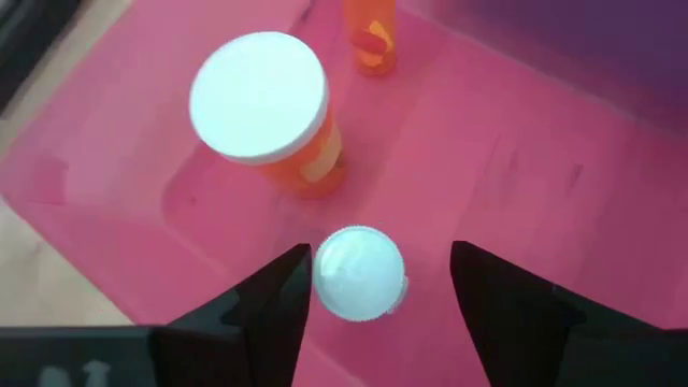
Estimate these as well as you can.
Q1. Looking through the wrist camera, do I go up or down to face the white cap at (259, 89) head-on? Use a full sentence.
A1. Pointing the TCP at the white cap at (259, 89) means moving it in the image up.

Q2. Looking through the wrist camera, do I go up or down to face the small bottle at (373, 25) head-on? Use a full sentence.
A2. Pointing the TCP at the small bottle at (373, 25) means moving it in the image up.

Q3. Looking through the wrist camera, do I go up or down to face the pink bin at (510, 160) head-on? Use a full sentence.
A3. Pointing the TCP at the pink bin at (510, 160) means moving it in the image up.

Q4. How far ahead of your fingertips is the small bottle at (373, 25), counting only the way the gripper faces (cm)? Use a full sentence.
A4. The approach depth from the fingertips to the small bottle at (373, 25) is about 7.4 cm.

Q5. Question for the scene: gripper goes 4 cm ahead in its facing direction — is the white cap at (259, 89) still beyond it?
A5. no

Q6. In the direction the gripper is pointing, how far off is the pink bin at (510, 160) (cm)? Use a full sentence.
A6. The approach depth from the fingertips to the pink bin at (510, 160) is about 6.4 cm.

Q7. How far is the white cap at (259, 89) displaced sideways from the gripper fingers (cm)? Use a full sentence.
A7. Laterally, the white cap at (259, 89) lies away from the gripper tips by 3.9 cm to the left.

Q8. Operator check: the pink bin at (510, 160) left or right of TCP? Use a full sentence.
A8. To center on the pink bin at (510, 160), the arm must translate right.

